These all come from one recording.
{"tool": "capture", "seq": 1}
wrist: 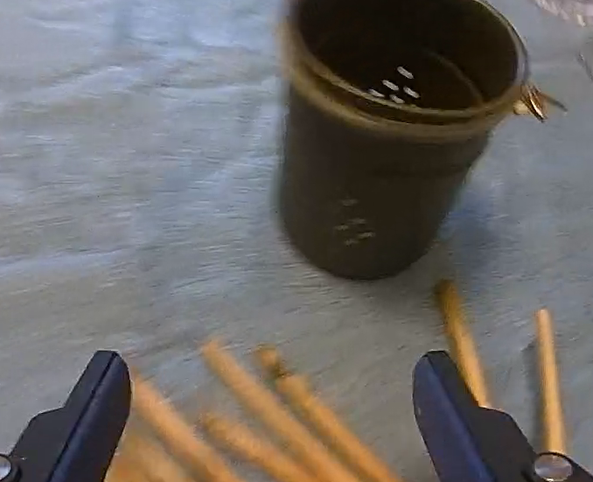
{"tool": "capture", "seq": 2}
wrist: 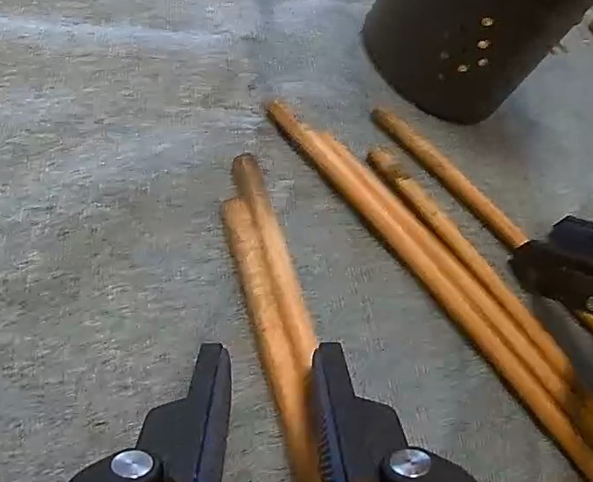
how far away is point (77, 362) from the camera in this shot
~118 mm.

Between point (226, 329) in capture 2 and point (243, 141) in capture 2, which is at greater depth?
Point (243, 141) in capture 2.

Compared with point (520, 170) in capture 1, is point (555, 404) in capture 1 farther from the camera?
No.

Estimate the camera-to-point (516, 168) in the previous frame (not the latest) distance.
~263 mm.

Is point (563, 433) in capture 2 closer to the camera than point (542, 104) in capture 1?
Yes.

